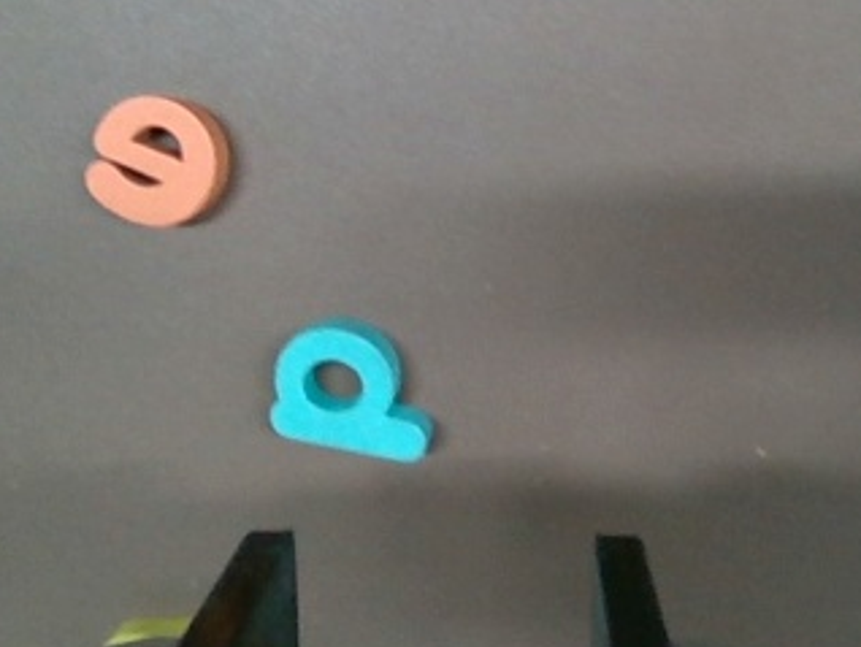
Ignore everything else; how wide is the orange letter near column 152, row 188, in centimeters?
~2.6 centimeters
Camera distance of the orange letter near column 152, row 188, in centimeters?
~20.4 centimeters
